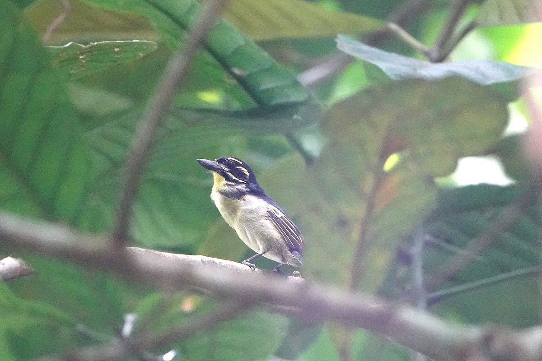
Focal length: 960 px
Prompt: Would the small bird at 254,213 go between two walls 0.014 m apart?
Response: No.

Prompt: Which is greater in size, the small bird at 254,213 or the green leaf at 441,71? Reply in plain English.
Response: The green leaf is the bigger object.

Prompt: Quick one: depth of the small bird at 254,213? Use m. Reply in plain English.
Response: Looks like 0.666 m.

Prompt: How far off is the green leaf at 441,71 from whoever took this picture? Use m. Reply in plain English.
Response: About 0.618 m from the camera.

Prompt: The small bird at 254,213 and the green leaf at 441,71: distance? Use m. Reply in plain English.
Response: Looks like 0.160 m.

